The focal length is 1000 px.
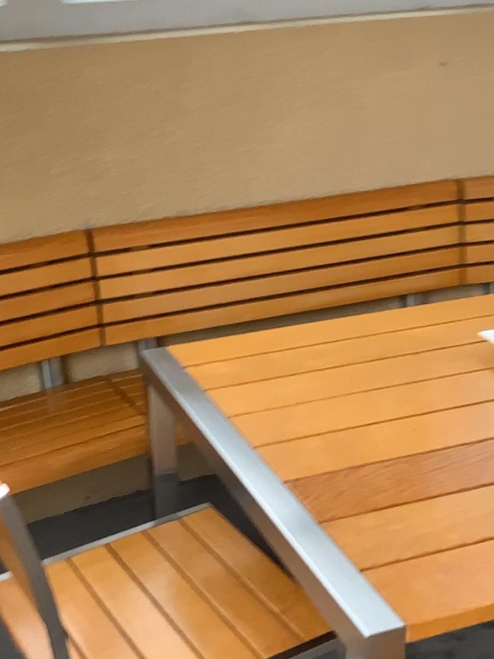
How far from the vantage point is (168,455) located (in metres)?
1.93

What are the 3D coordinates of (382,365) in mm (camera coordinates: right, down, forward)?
(241, 63, 1804)

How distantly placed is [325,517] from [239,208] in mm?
1513

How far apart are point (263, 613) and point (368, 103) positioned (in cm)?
163

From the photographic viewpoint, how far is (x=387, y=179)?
2884 mm

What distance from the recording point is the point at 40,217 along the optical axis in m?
2.51

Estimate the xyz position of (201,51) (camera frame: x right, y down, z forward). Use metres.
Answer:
(-0.12, -0.71, 2.55)

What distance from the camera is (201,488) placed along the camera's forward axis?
102 inches

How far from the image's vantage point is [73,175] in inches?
98.7

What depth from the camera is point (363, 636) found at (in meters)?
1.13

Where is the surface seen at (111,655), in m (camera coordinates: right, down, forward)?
(-0.20, 0.49, 1.51)

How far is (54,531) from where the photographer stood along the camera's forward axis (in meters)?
2.60

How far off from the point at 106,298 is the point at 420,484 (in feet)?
4.36

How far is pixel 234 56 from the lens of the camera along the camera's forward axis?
2.59 meters

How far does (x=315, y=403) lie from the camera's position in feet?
5.41
